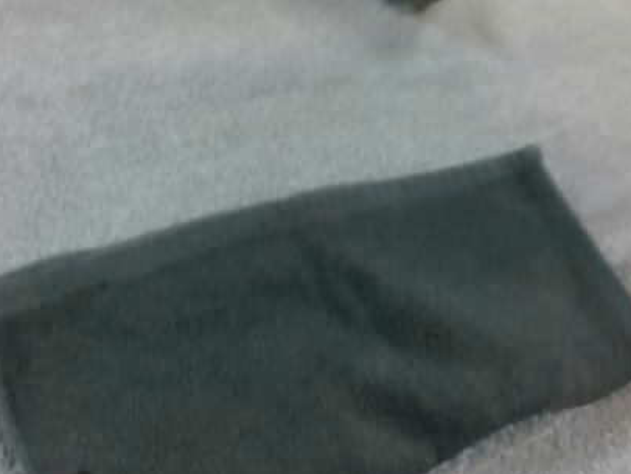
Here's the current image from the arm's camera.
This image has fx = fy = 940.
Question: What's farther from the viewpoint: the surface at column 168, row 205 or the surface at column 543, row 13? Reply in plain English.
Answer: Of the pair the surface at column 168, row 205 and the surface at column 543, row 13, the one farther out is the surface at column 543, row 13.

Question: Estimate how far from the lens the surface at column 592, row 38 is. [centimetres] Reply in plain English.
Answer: The camera is separated from the surface at column 592, row 38 by 58 cm.

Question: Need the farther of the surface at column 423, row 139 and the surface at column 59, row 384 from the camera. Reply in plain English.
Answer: Looking at the surface at column 423, row 139 and the surface at column 59, row 384, the one further back is the surface at column 423, row 139.

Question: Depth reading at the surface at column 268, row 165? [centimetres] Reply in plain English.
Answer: The estimated depth of the surface at column 268, row 165 from the camera is 43 cm.

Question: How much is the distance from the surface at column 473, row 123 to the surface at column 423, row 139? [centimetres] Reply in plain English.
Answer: In the real scene, the surface at column 473, row 123 and the surface at column 423, row 139 are separated by 4 cm, point to point.

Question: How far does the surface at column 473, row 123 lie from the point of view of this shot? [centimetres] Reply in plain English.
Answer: The distance from the camera to the surface at column 473, row 123 is 50 cm.

